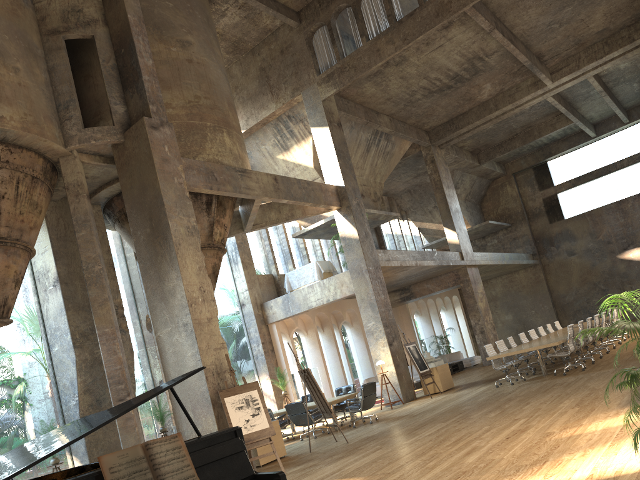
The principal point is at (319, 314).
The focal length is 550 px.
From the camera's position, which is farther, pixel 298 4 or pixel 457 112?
pixel 457 112

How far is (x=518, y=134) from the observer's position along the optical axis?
2464 centimetres

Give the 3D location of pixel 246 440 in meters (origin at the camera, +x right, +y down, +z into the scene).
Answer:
(-1.17, 2.01, 8.72)

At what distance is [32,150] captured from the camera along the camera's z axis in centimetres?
946

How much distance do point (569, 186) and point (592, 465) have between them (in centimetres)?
2565

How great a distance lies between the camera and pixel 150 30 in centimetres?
1200

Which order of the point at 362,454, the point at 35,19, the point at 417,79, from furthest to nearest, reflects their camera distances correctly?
the point at 417,79 > the point at 35,19 > the point at 362,454

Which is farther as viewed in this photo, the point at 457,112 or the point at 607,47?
the point at 457,112

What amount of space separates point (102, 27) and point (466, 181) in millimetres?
20283

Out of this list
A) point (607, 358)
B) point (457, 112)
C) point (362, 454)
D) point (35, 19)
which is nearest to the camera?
point (362, 454)

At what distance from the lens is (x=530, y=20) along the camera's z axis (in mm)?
15332

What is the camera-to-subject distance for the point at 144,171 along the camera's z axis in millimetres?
9674

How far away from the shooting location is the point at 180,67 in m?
12.2

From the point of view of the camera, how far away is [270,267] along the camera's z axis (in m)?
19.2

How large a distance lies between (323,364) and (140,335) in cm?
2498

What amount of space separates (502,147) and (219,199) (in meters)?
17.0

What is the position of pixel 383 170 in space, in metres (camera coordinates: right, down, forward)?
(2.42, -5.47, 20.96)

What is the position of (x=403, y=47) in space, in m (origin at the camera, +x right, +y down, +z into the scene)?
(2.12, -6.77, 13.93)

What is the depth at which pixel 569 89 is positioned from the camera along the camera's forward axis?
21.0 m

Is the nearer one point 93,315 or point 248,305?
point 93,315

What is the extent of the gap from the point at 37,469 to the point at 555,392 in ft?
134

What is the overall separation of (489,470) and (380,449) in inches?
121

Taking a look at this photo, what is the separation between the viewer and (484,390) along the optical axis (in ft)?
42.4
